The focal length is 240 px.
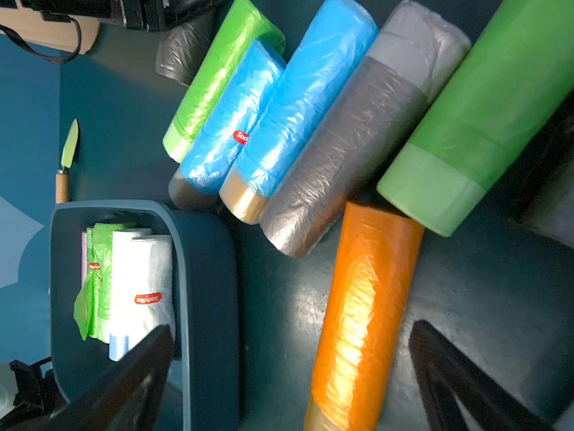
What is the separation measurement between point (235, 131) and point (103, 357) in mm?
421

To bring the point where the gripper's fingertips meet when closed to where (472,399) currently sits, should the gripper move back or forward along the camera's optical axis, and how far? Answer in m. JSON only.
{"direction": "back", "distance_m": 0.027}

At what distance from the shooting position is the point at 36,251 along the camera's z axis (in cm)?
58.6

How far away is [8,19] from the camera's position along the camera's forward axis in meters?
0.330

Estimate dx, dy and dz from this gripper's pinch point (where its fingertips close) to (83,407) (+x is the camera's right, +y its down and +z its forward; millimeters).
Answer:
(-52, -4, -38)

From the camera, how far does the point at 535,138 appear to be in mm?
125

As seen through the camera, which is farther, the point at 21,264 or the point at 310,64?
the point at 21,264

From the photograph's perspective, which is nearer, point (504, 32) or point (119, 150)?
point (504, 32)

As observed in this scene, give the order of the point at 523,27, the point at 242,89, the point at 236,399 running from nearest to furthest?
the point at 523,27 → the point at 242,89 → the point at 236,399

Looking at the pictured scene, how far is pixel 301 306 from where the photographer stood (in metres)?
0.208

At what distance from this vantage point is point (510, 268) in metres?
0.134

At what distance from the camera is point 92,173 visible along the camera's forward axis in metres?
0.449

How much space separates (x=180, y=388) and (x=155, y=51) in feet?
1.347

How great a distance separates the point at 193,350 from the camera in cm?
17.9

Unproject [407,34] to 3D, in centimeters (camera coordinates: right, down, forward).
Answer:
(5.9, -8.4, 11.8)

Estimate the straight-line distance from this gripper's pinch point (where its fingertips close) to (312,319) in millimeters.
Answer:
113

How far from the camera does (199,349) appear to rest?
18.5cm

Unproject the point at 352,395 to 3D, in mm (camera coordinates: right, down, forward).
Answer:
(37, 95, 141)

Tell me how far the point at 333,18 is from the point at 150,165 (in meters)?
0.295

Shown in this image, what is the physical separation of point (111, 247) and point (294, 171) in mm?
291

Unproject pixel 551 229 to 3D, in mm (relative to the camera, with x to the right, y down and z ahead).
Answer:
(104, 5, 98)

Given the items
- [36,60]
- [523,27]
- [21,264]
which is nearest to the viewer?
[523,27]

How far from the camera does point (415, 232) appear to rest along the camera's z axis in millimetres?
129

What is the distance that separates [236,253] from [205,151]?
0.325 ft

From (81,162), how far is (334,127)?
22.33 inches

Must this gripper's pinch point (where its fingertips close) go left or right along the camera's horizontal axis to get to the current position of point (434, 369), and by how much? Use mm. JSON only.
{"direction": "right", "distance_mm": 48}

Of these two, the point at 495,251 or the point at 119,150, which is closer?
the point at 495,251
